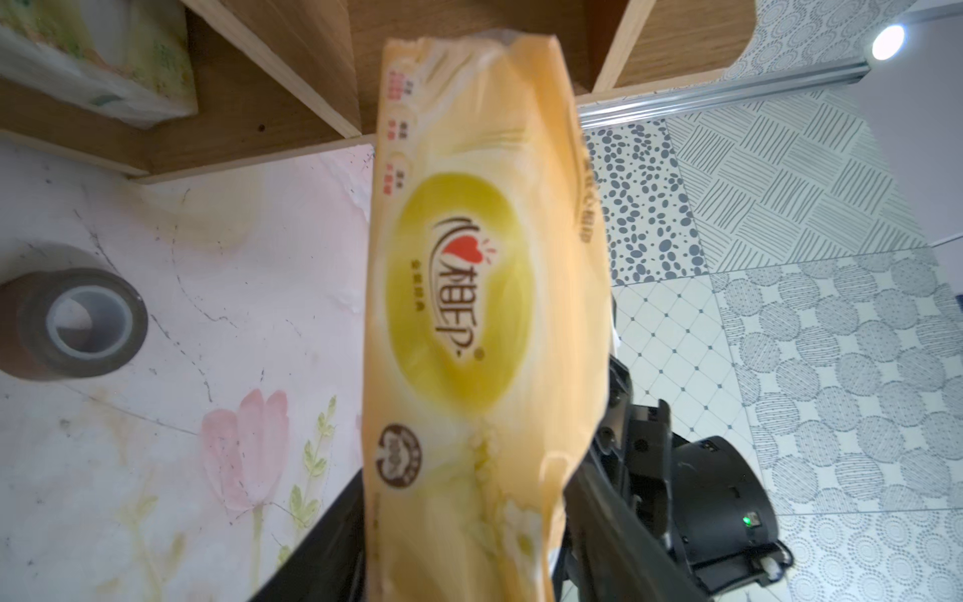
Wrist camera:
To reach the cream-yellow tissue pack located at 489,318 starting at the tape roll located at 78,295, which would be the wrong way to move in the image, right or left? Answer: left
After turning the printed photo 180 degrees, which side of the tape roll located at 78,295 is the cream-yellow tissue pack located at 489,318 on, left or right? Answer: left
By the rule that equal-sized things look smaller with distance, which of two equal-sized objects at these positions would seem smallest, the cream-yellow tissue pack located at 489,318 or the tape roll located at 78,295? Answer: the tape roll
